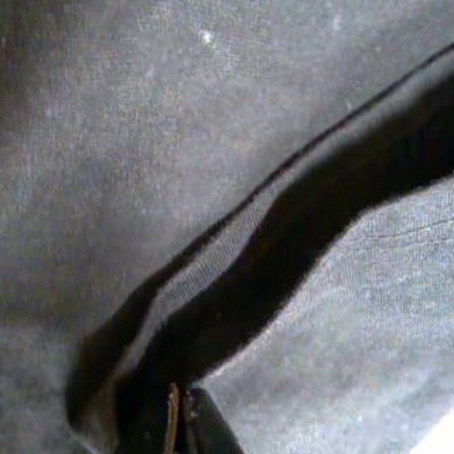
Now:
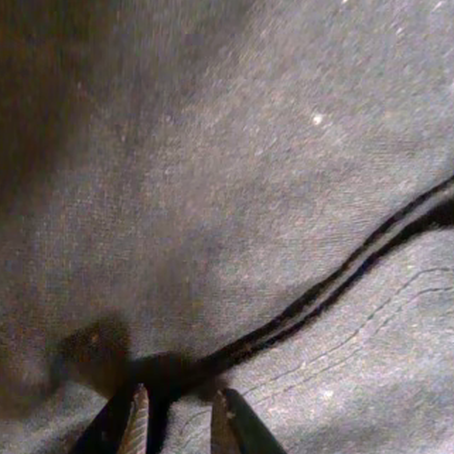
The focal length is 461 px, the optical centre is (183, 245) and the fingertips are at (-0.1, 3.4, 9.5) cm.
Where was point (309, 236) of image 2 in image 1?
[206, 167]
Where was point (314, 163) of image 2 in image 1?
[207, 88]
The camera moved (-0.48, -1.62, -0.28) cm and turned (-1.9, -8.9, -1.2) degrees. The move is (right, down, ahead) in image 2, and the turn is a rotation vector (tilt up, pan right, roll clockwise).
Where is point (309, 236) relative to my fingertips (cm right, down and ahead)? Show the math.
Same point in image 1: (206, 167)
Lens distortion: small
With the camera's turn undone = (206, 167) rotated by (1.9, 8.9, 1.2) degrees = (281, 151)
Disparity in y = 151 - 236 = -85 px
Pixels from centre = 151 - 245 = -94 px
Depth = (focal length × move down - pixels from centre × move ahead) / disparity = (461 × (-1.62) - (-94) × (-0.28)) / (-85) = (-746.82 - 26.32) / (-85) = -773.14 / (-85) = 9.1 cm
Right of the camera = (x - centre x) × depth / focal length = (309 - 183) × 9.1 / 461 = 2.5 cm
Down from the camera = (y - centre y) × depth / focal length = (236 - 245) × 9.1 / 461 = -0.2 cm
Offset = (right, down, depth) - fingertips = (2.5, -0.2, 9.1) - (-0.1, 3.4, 9.5) = (2.6, -3.6, -0.4) cm
Between the fingers? no
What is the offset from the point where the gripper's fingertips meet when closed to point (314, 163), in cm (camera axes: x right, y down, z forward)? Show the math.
Same point in image 1: (207, 88)
Lens distortion: small
With the camera's turn undone = (207, 88) rotated by (1.9, 8.9, 1.2) degrees = (284, 68)
Disparity in y = 68 - 163 = -95 px
Pixels from centre = 68 - 245 = -177 px
Depth = (focal length × move down - pixels from centre × move ahead) / disparity = (461 × (-1.62) - (-177) × (-0.28)) / (-95) = (-746.82 - 49.56) / (-95) = -796.38 / (-95) = 8.4 cm
Right of the camera = (x - centre x) × depth / focal length = (314 - 183) × 8.4 / 461 = 2.4 cm
Down from the camera = (y - centre y) × depth / focal length = (163 - 245) × 8.4 / 461 = -1.5 cm
Offset = (right, down, depth) - fingertips = (2.4, -1.5, 8.4) - (-0.1, 3.4, 9.5) = (2.5, -4.9, -1.1) cm
Between the fingers? no
